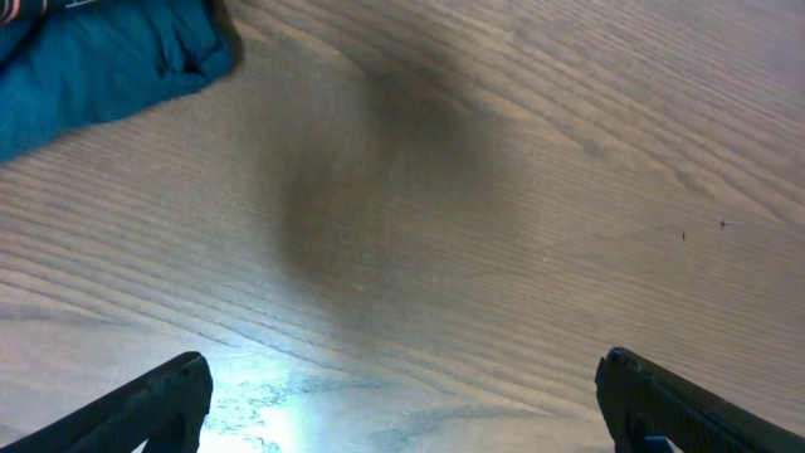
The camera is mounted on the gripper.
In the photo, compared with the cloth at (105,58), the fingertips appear lower.
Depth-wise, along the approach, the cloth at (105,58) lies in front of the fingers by 13.1 cm.
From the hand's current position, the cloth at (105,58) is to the left.
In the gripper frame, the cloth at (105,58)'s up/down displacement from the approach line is 6.0 cm up.
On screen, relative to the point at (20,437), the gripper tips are higher.
